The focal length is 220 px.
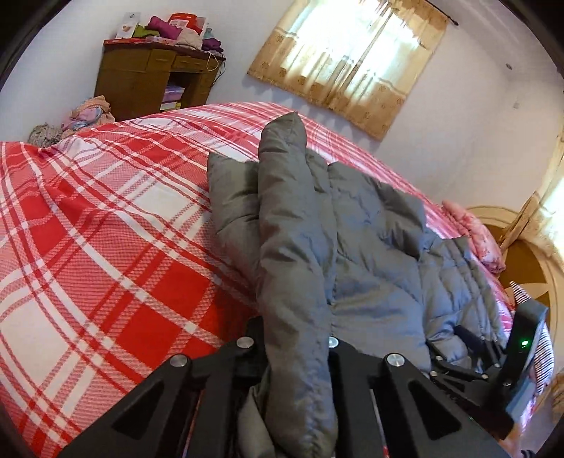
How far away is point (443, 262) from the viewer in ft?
0.823

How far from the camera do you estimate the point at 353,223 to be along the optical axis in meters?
0.201

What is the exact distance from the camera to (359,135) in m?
2.041

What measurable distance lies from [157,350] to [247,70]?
2.607 metres

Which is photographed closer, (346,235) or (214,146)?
(346,235)

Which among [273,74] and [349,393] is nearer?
[349,393]

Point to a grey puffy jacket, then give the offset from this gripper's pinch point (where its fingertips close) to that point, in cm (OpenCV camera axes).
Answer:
(370, 247), offset (8.2, -3.2, 6.2)

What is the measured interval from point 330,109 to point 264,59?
89.9cm

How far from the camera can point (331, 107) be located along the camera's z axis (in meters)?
1.854

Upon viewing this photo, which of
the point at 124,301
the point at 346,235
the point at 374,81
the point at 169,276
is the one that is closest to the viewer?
the point at 124,301

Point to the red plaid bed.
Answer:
[88, 229]

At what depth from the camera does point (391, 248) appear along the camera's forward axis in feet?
0.694

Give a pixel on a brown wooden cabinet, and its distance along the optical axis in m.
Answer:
(141, 81), 0.971 m

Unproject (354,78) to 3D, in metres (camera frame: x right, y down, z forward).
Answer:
(0.712, -1.667, 1.643)

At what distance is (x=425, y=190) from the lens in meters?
2.148

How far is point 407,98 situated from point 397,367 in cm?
255.2

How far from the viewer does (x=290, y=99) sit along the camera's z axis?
1.962m

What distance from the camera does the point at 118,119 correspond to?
111.1 cm

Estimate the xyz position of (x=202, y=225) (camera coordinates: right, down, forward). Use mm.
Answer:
(-73, -17, 187)

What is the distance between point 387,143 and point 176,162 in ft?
7.807

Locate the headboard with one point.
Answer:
(529, 264)
